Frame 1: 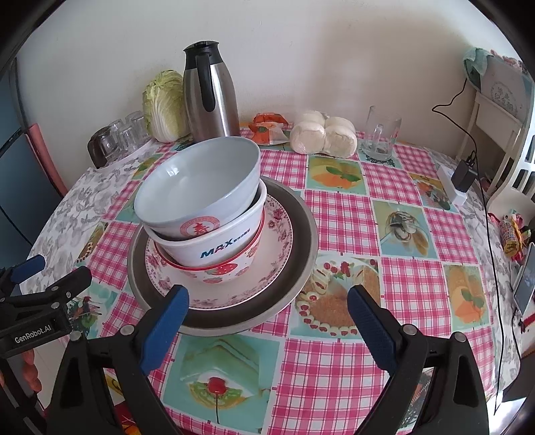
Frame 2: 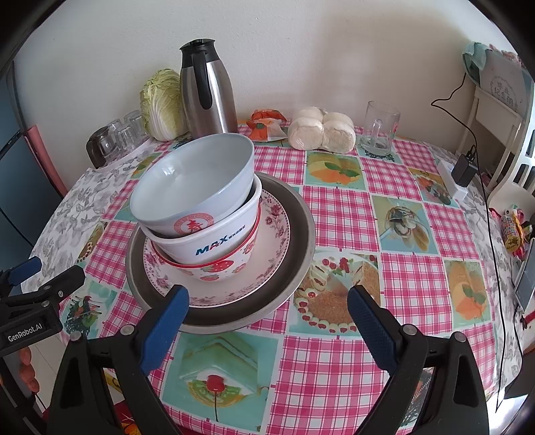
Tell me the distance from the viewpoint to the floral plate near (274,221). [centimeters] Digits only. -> 25.3
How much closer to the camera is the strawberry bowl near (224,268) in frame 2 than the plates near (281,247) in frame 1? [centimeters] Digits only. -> 5.8
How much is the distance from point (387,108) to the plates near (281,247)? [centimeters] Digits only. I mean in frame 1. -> 58.5
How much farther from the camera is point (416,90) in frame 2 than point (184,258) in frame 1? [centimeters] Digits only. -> 23.9
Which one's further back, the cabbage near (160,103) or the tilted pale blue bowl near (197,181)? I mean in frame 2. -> cabbage
